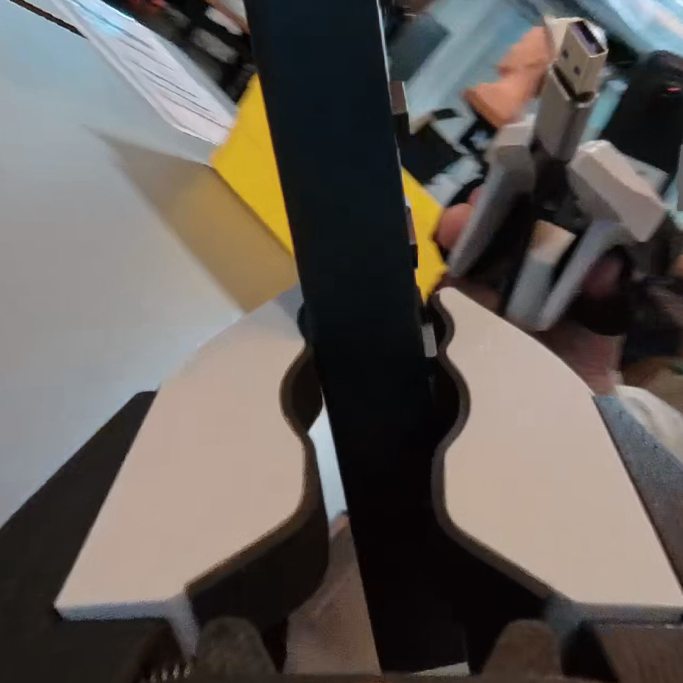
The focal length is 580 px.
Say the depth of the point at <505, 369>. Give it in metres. approx. 0.096 metres
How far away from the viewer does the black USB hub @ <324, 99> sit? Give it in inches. approx. 3.5 inches
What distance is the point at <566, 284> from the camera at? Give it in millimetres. approx. 191 millimetres
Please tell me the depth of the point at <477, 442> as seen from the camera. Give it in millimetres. approx. 83 millimetres
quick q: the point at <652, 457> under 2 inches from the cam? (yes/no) no
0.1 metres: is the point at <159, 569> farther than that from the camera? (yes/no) no
